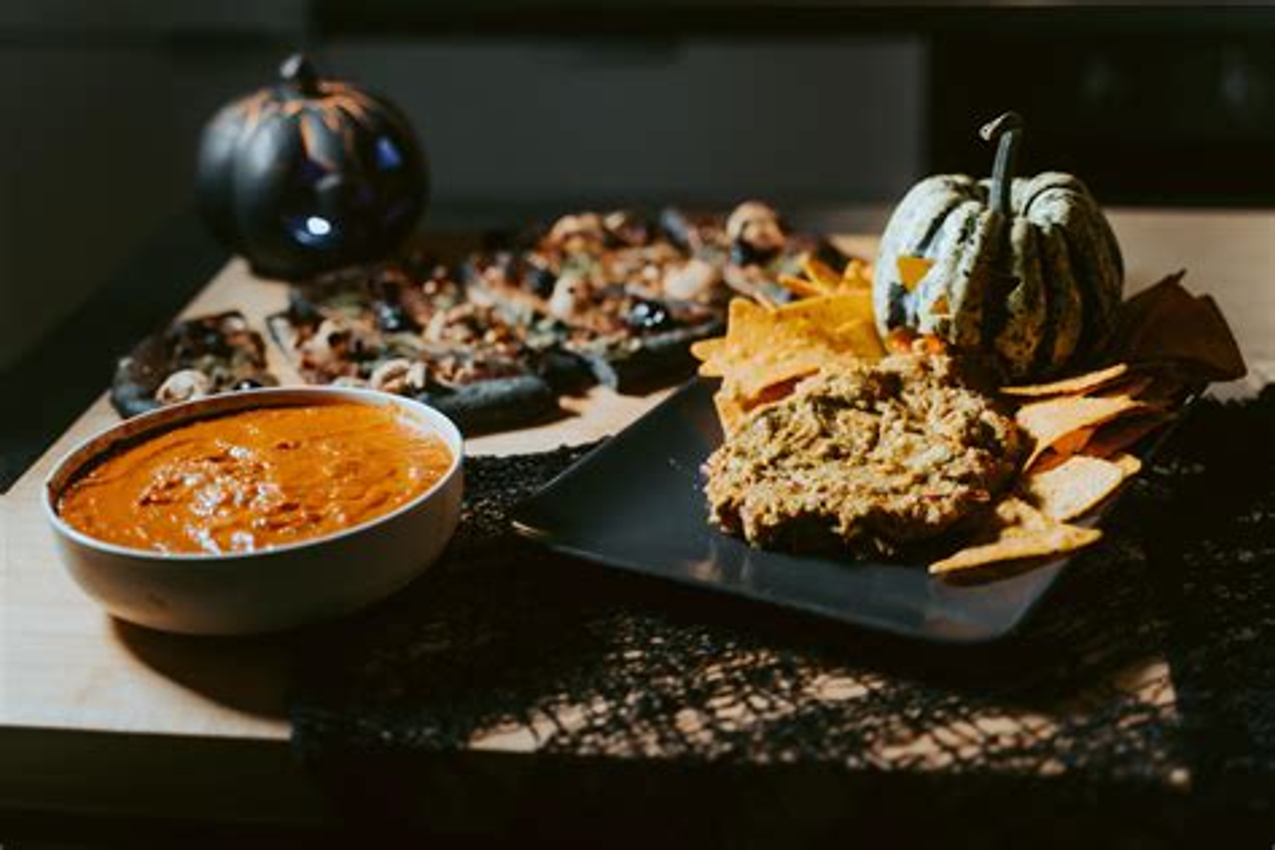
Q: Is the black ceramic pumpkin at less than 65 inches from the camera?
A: yes
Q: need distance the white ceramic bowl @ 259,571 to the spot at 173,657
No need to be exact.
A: 2 inches
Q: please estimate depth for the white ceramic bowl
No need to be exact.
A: 31 inches
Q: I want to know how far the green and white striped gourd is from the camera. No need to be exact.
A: 38 inches
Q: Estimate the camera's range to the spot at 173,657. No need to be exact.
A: 33 inches
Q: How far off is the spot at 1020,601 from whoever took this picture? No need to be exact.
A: 32 inches
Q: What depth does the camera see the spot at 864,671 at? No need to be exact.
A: 32 inches
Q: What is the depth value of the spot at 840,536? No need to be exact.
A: 33 inches
